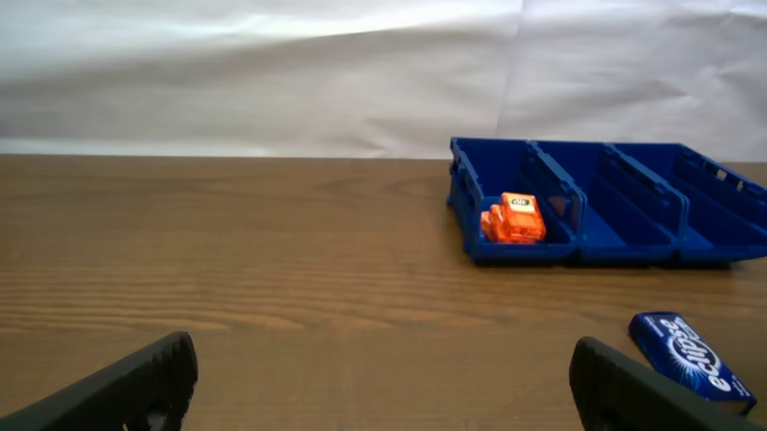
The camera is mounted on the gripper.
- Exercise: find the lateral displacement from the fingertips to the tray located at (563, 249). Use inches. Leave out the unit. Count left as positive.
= -6.5
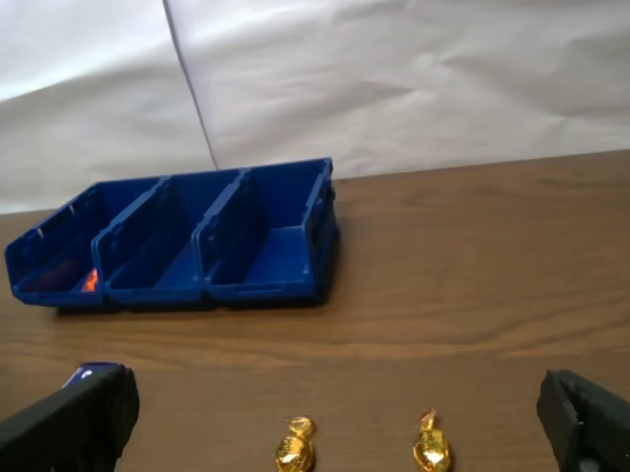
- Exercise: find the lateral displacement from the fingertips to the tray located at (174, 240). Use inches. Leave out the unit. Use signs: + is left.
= 7.7
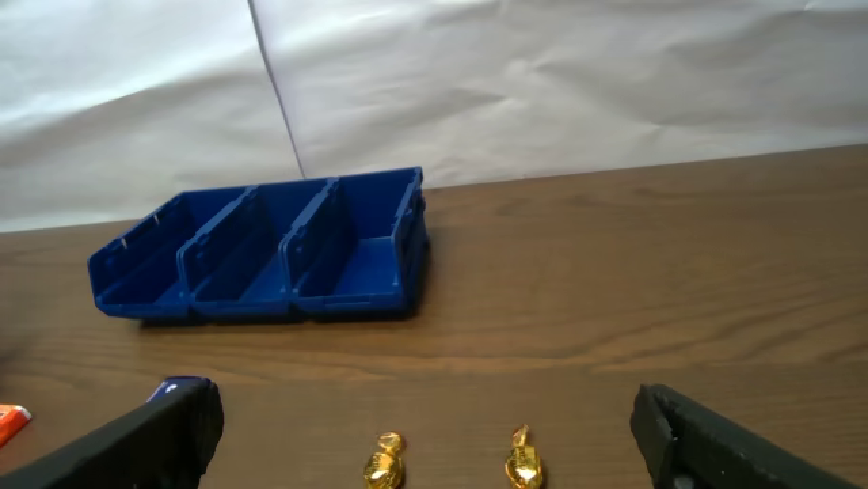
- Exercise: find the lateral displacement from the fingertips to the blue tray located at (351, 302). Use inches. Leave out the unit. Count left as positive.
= 2.8
